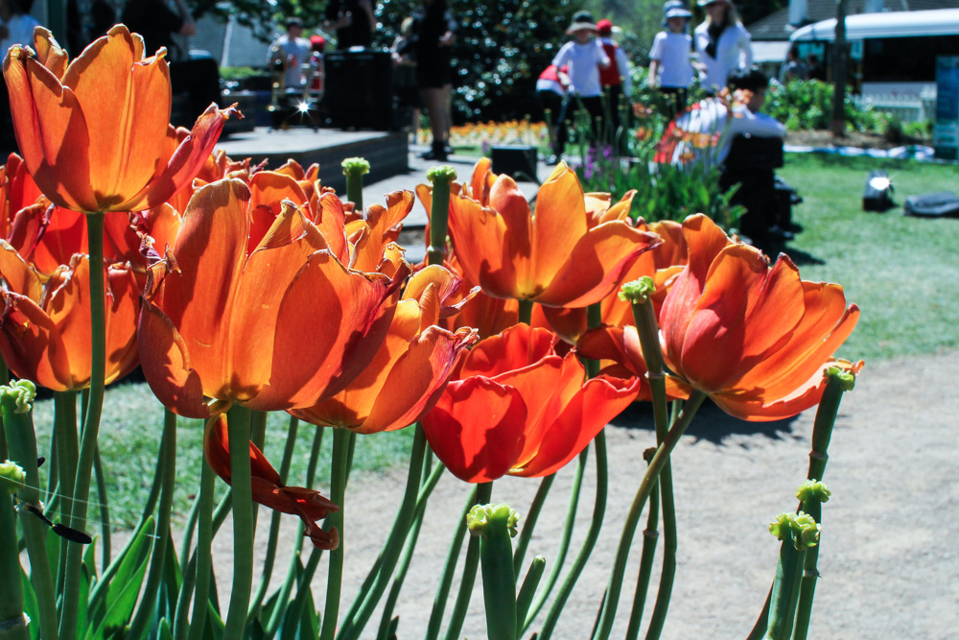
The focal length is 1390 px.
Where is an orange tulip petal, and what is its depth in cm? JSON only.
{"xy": [208, 277], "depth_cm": 50.5}
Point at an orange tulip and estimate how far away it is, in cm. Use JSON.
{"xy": [257, 311], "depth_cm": 50.4}
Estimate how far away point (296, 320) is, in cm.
50.1
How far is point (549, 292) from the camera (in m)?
0.578
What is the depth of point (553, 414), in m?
0.541
